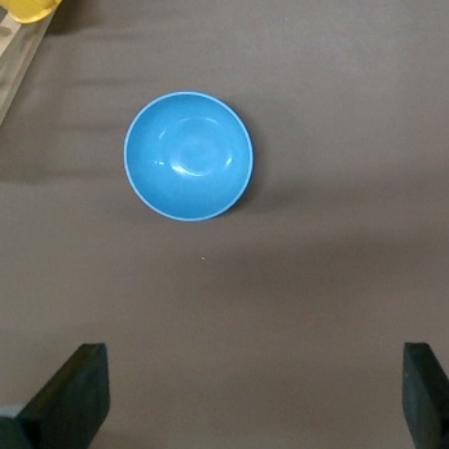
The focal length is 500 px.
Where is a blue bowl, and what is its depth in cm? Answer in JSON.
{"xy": [189, 154], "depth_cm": 55.3}
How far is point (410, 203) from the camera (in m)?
0.564
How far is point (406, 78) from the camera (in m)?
0.548
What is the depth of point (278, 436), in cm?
60.4
